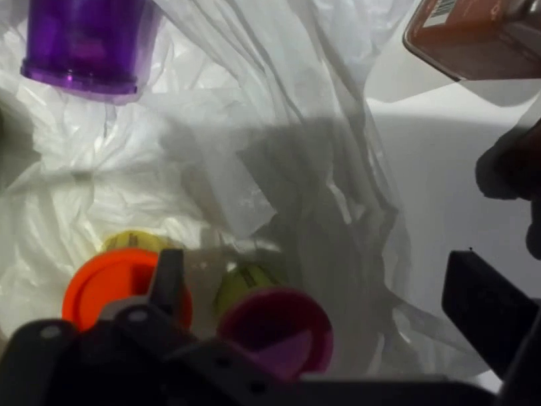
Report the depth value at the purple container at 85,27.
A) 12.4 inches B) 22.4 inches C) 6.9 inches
C
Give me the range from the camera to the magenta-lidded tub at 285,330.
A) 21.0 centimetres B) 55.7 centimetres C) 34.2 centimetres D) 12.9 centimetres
A
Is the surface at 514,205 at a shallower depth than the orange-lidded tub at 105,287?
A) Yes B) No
B
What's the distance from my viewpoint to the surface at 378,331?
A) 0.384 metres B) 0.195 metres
B
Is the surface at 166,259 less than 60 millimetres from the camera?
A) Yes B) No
B
